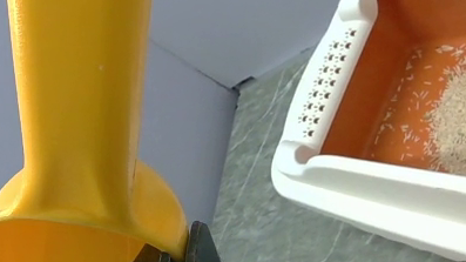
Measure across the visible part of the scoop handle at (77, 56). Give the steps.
True size ~ 2.5 cm
Opposite edges: (14, 56), (144, 56)
Size in the image = 144 - 14 = 130 px
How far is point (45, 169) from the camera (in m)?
0.10
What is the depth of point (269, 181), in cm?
72.4
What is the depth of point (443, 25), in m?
0.53
